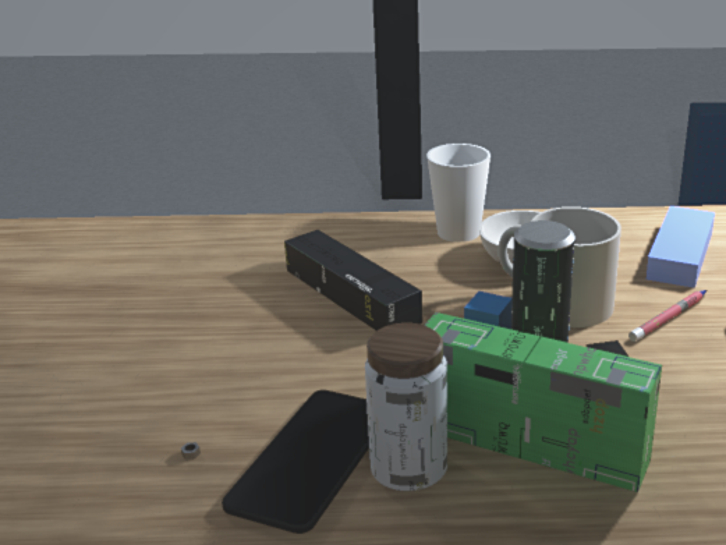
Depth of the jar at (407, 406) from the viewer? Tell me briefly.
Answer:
64.7 centimeters from the camera.
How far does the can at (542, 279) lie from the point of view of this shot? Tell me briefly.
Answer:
It's 76.5 centimeters away.
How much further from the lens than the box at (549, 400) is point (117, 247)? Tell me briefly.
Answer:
Point (117, 247) is 41.6 centimeters farther back.
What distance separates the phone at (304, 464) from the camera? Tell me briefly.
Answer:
Approximately 71.6 centimeters.
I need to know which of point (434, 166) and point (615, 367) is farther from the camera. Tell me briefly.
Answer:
Point (434, 166), it's more distant.
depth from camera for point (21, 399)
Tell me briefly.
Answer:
It's about 83.3 centimeters away.
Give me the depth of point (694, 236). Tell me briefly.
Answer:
About 97.9 centimeters from the camera.
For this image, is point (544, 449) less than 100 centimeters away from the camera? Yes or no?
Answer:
yes
